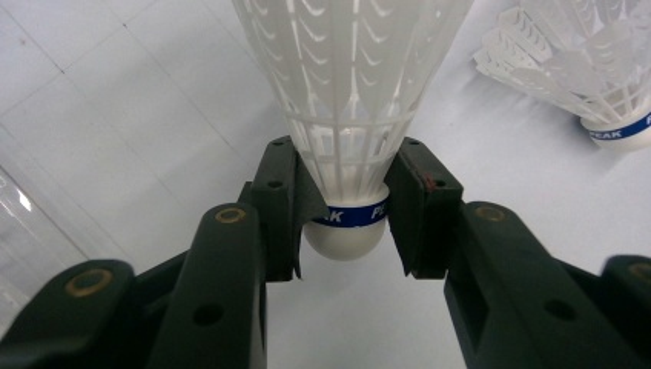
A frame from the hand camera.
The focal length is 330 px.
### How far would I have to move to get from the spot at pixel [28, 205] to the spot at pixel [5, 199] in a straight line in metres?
0.008 meters

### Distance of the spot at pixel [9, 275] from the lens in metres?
0.125 meters

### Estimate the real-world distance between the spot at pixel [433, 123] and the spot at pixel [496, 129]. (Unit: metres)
0.030 meters

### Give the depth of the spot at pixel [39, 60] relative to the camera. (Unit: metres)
0.127 meters

